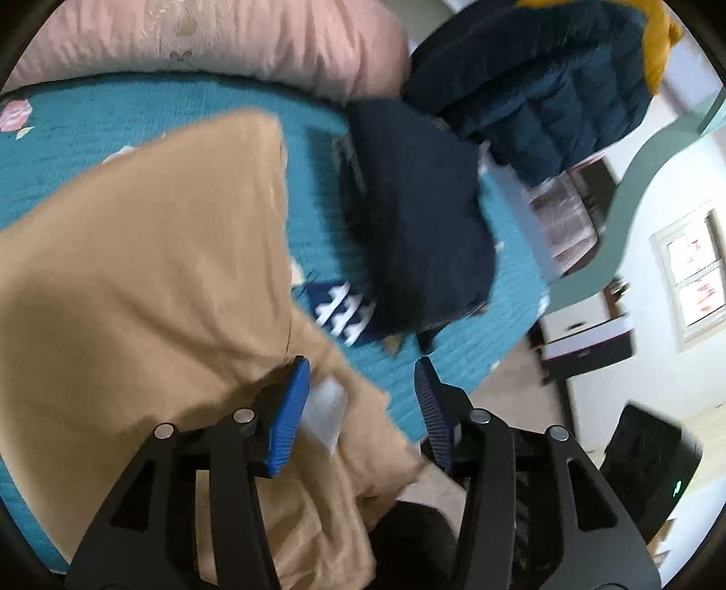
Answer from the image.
What's the camera depth reading for point x=416, y=328 in metres? Round it. Answer in JSON.
Answer:
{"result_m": 0.28}
Taking depth into account, what's the distance between point x=376, y=342 and point x=519, y=354 in metres? Round it. Answer in JSON.
Answer:
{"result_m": 1.72}
Please report how much more distance separates the camera from point x=519, y=354 than from point x=414, y=415. Use metres. Round it. Answer in JSON.
Answer:
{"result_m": 1.32}
How far into the scene is point x=371, y=343, counting from the camera in metres? Round it. Answer in JSON.
Answer:
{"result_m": 0.31}
Point x=326, y=223 — depth in metres? Round it. Answer in JSON.
Answer:
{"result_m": 0.34}
From this vantage point, how far off is point x=518, y=272 in metres? Round it. Answer in JSON.
Answer:
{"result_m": 0.72}
How far away from the viewer does point x=376, y=342 sit in metres? Round it. Answer in JSON.
Answer:
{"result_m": 0.32}
